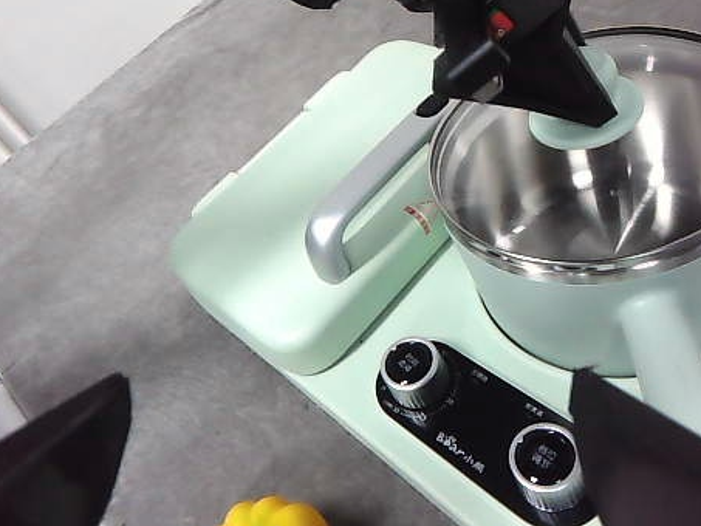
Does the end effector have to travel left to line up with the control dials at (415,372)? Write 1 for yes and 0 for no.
0
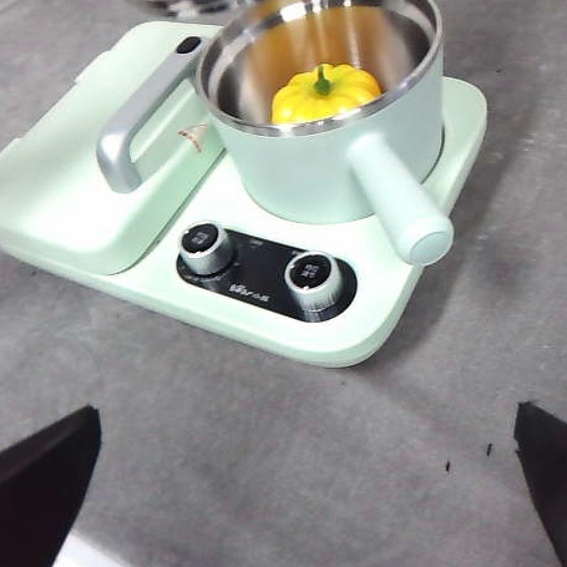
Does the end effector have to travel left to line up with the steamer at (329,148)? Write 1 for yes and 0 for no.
0
